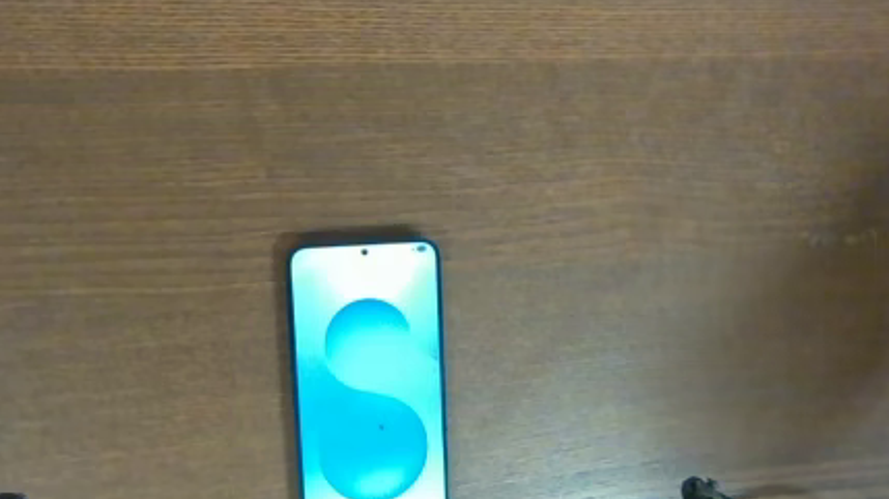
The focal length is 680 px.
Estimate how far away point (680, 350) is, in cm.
37.5
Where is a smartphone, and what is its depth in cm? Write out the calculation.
Location: (363, 286)
Edges: (297, 403), (444, 396)
Size in pixels = sqrt((444 - 297)^2 + (403 - 396)^2) = 147 px
True size: about 7.3 cm
Depth = focal length * true size / size in pixels = 680 * 7.3 / 147 = 33.8 cm
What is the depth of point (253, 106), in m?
0.321
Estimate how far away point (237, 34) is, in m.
0.317
